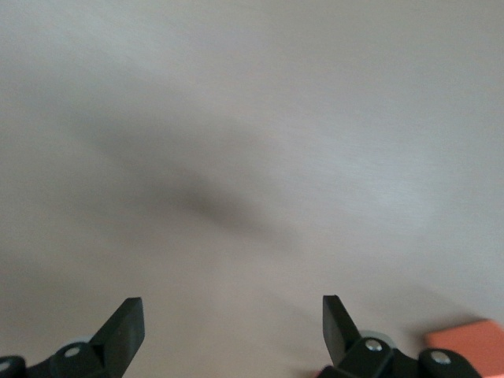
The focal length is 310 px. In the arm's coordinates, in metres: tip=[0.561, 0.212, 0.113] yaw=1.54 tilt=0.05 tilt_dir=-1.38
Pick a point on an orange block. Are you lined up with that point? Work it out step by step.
Orange block: pixel (478, 340)
Spot straight below the gripper: (247, 238)
Error right in the picture ≈ 0.206 m
Error up in the picture ≈ -0.089 m
Picture right, in the arm's axes = (cos(yaw), sin(yaw)) = (cos(1.54), sin(1.54)) = (0.031, 1.000)
Picture up, in the arm's axes = (-sin(yaw), cos(yaw)) = (-1.000, 0.031)
Move = error right · picture right + error up · picture up = 0.206 · (0.031, 1.000) + (-0.089) · (-1.000, 0.031) = (0.095, 0.203) m
New position = tip + move = (0.561, 0.212) + (0.095, 0.203) = (0.656, 0.415) m
Distance to move = √(0.095² + 0.203²) = 0.224 m
Lined up (within 0.02 m)? 0.224 ≥ 0.02, so no
